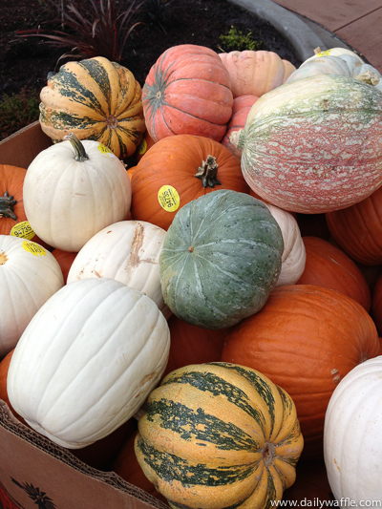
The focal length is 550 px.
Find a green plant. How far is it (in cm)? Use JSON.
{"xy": [240, 40], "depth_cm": 201.5}
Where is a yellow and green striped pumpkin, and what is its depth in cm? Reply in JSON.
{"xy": [95, 105], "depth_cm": 123.2}
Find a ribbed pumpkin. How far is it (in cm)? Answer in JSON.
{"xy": [306, 348], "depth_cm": 87.6}
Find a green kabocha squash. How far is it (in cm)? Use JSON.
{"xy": [221, 259], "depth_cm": 85.1}
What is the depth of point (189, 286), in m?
0.86
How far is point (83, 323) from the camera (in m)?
0.79
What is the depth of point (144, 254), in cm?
95.7
